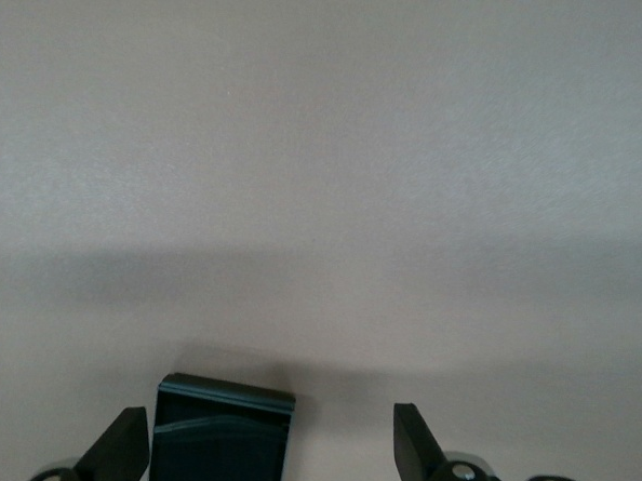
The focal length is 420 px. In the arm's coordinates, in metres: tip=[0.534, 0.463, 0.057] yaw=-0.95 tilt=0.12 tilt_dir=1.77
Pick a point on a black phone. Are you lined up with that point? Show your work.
Black phone: at (222, 455)
Going straight down, the gripper lands at: (289, 366)
Offset right in the image ≈ -0.034 m
Offset up in the image ≈ -0.043 m
Image right, in the arm's axes = (cos(yaw), sin(yaw)) = (cos(-0.95), sin(-0.95)) = (0.582, -0.813)
Image up, in the arm's axes = (-sin(yaw), cos(yaw)) = (0.813, 0.582)
Move = offset right * image right + offset up * image up = -0.034 * (0.582, -0.813) + (-0.043) * (0.813, 0.582) = (-0.055, 0.003) m
Goal = tip + move = (0.534, 0.463) + (-0.055, 0.003) = (0.479, 0.466) m
Length of the move = sqrt((-0.055)^2 + 0.003^2) = 0.055 m
Lined up (within 0.02 m)? 0.055 >= 0.02, so no
